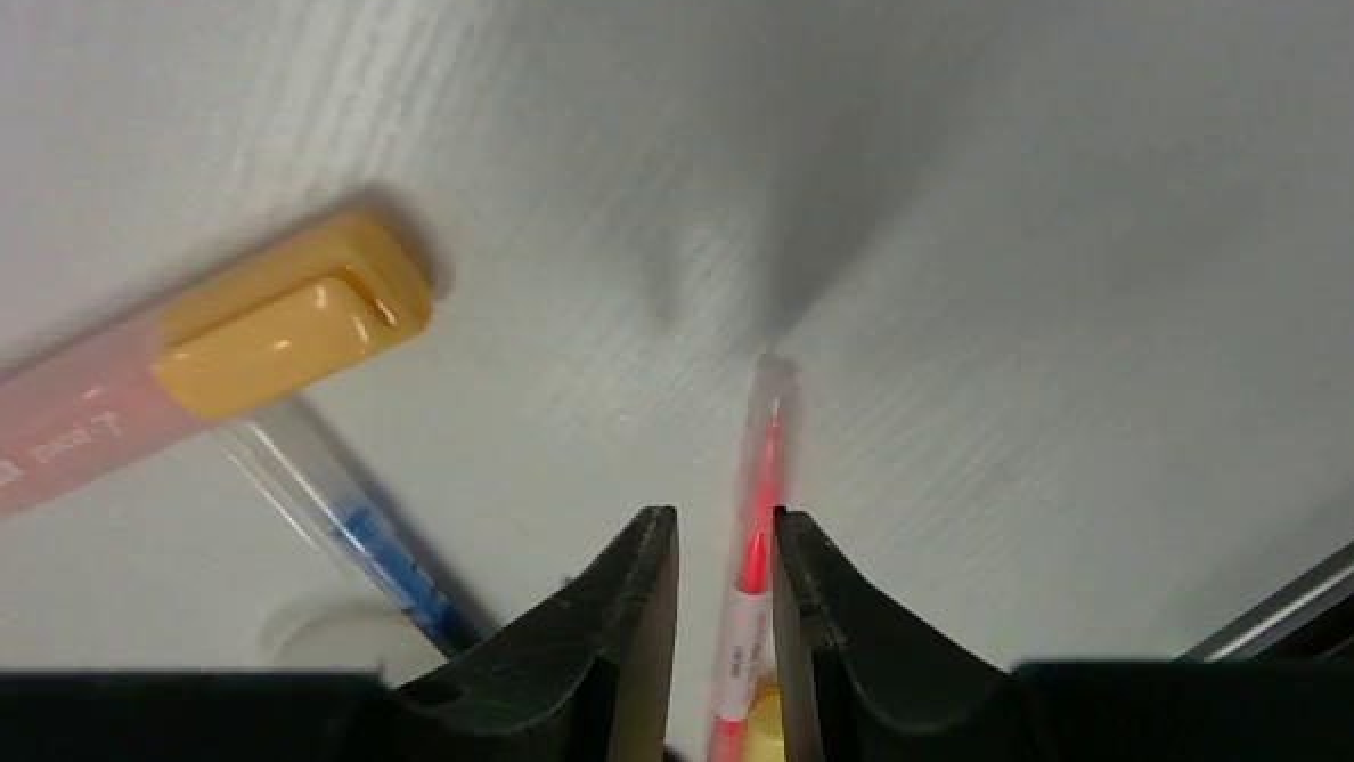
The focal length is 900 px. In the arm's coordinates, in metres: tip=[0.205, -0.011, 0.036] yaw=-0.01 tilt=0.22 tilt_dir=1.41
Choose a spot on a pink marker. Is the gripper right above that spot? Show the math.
Pink marker: pixel (71, 443)
Spot straight below the gripper: (717, 399)
Gap right in the picture: about -0.121 m
Gap up in the picture: about 0.003 m
Picture right, in the arm's axes = (cos(yaw), sin(yaw)) = (cos(-0.01), sin(-0.01)) = (1.000, -0.010)
Picture up, in the arm's axes = (-sin(yaw), cos(yaw)) = (0.010, 1.000)
Move = gap right * picture right + gap up * picture up = -0.121 * (1.000, -0.010) + 0.003 * (0.010, 1.000) = (-0.121, 0.004) m
Goal = tip + move = (0.205, -0.011) + (-0.121, 0.004) = (0.084, -0.007) m
Distance to move = sqrt((-0.121)^2 + 0.004^2) = 0.121 m
Lined up (within 0.02 m)? 0.121 >= 0.02, so no
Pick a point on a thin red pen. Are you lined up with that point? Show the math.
Thin red pen: pixel (764, 455)
Spot straight below the gripper: (717, 399)
Gap right in the picture: about 0.009 m
Gap up in the picture: about -0.014 m
Picture right, in the arm's axes = (cos(yaw), sin(yaw)) = (cos(-0.01), sin(-0.01)) = (1.000, -0.010)
Picture up, in the arm's axes = (-sin(yaw), cos(yaw)) = (0.010, 1.000)
Move = gap right * picture right + gap up * picture up = 0.009 * (1.000, -0.010) + (-0.014) * (0.010, 1.000) = (0.009, -0.014) m
Goal = tip + move = (0.205, -0.011) + (0.009, -0.014) = (0.214, -0.025) m
Distance to move = sqrt(0.009^2 + (-0.014)^2) = 0.017 m
Lined up (within 0.02 m)? 0.017 < 0.02, so yes
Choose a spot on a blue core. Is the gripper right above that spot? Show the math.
Blue core: pixel (343, 514)
Spot straight below the gripper: (717, 399)
Gap right in the picture: about -0.080 m
Gap up in the picture: about -0.025 m
Picture right, in the arm's axes = (cos(yaw), sin(yaw)) = (cos(-0.01), sin(-0.01)) = (1.000, -0.010)
Picture up, in the arm's axes = (-sin(yaw), cos(yaw)) = (0.010, 1.000)
Move = gap right * picture right + gap up * picture up = -0.080 * (1.000, -0.010) + (-0.025) * (0.010, 1.000) = (-0.080, -0.024) m
Goal = tip + move = (0.205, -0.011) + (-0.080, -0.024) = (0.125, -0.035) m
Distance to move = sqrt((-0.080)^2 + (-0.024)^2) = 0.084 m
Lined up (within 0.02 m)? 0.084 >= 0.02, so no
